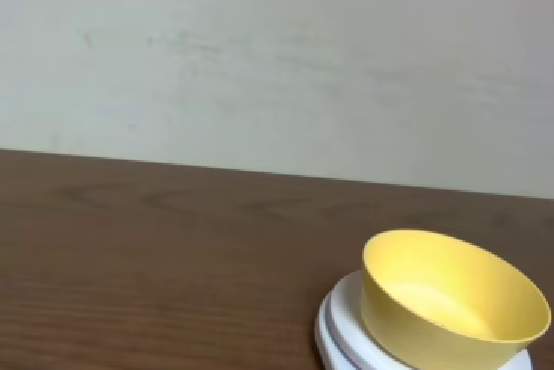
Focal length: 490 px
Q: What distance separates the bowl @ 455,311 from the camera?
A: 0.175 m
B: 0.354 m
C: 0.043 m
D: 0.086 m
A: B
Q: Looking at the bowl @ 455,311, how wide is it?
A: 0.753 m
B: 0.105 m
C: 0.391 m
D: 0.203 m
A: B
